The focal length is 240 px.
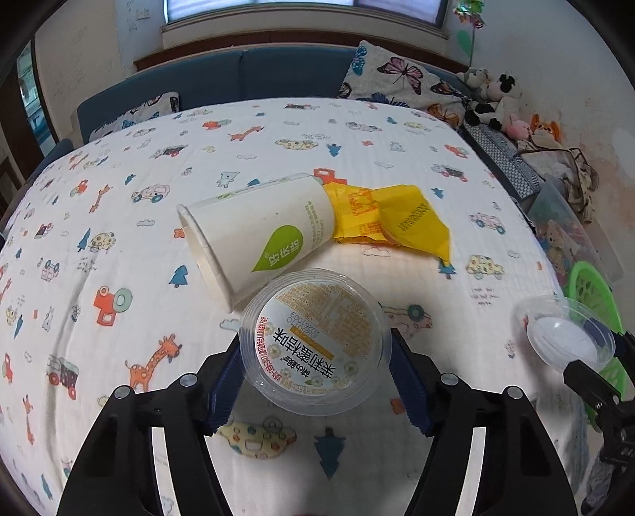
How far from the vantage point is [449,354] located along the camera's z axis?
144 mm

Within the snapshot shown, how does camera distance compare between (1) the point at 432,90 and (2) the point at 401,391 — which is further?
(1) the point at 432,90

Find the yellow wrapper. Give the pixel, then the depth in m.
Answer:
[392, 218], 0.163 m

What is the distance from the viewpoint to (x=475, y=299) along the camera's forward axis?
0.552 feet

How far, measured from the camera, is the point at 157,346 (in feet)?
0.434

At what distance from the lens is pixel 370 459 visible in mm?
107

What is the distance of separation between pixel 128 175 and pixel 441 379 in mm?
368

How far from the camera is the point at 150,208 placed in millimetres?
198

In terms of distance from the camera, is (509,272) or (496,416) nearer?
(496,416)

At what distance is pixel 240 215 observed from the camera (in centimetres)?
11.5

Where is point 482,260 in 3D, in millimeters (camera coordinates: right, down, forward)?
(155, -9, 190)

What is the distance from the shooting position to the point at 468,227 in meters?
0.212

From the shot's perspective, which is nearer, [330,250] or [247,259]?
[247,259]

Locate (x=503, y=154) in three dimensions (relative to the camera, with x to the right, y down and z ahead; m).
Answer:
(0.800, -0.495, 0.728)

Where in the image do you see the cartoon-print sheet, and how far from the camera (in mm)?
[357,130], 299 mm

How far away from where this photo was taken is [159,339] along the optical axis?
135mm

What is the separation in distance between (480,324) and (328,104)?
39.6 cm

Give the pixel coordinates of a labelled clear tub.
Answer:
(313, 337)

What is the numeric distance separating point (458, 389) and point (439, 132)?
1.392ft

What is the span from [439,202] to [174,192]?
10.81 inches
